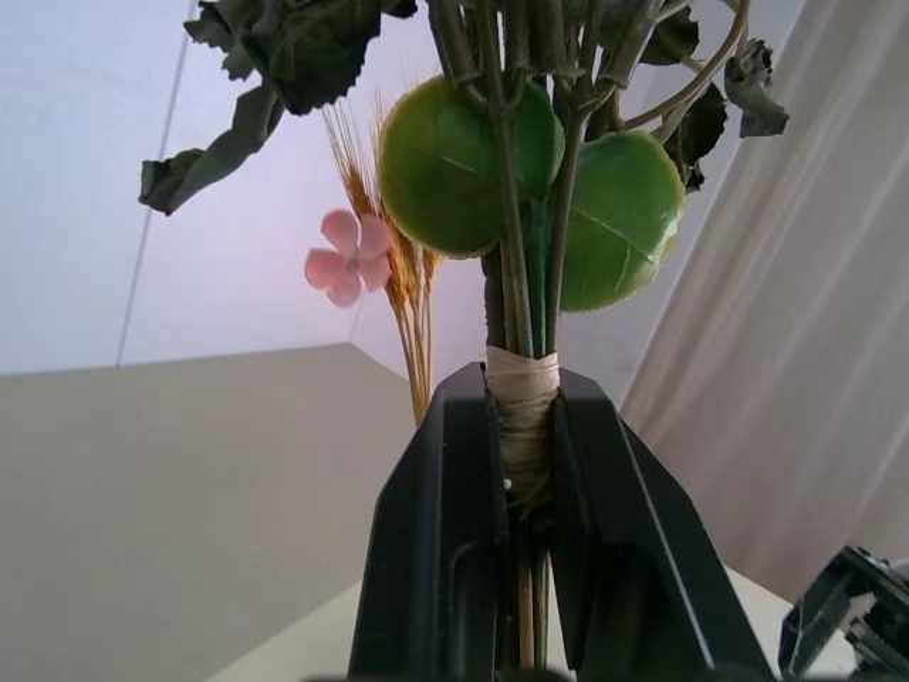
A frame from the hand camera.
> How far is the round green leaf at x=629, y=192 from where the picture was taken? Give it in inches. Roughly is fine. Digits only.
3
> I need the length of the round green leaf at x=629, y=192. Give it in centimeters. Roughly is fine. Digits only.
3
